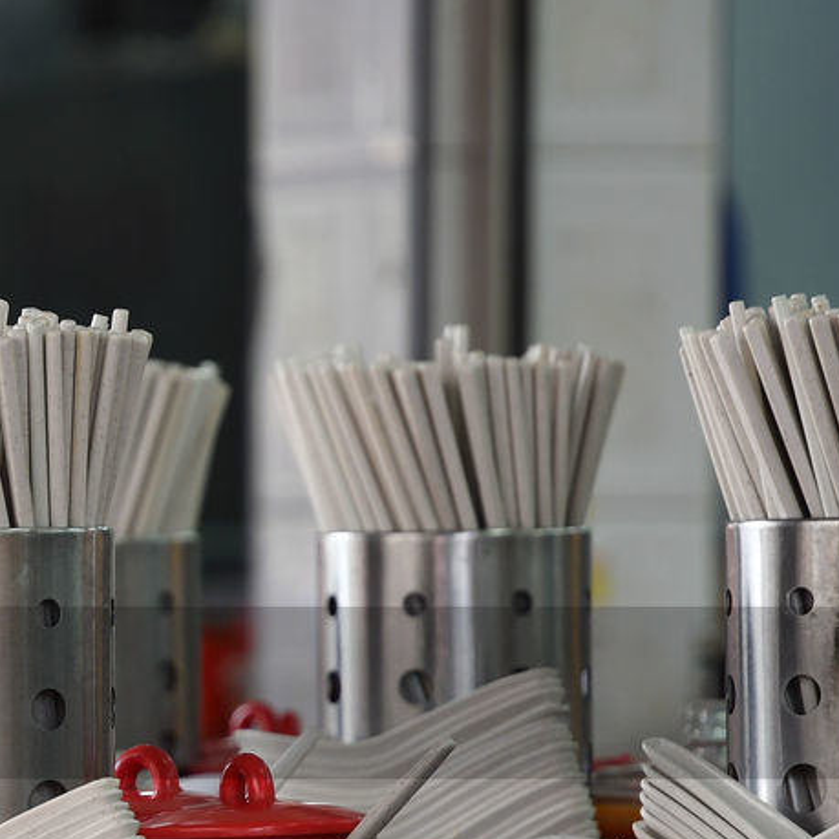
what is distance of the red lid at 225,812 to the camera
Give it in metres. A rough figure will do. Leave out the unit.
1.7

